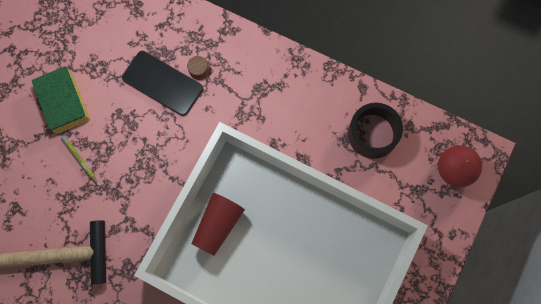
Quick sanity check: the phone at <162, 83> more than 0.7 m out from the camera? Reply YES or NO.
YES
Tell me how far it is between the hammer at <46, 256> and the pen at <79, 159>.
Around 0.185 m
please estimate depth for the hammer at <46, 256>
Around 1.075 m
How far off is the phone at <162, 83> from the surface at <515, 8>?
Around 1.421 m
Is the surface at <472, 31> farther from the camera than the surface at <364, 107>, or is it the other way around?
The surface at <472, 31>
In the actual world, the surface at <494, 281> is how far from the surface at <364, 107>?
Around 0.533 m
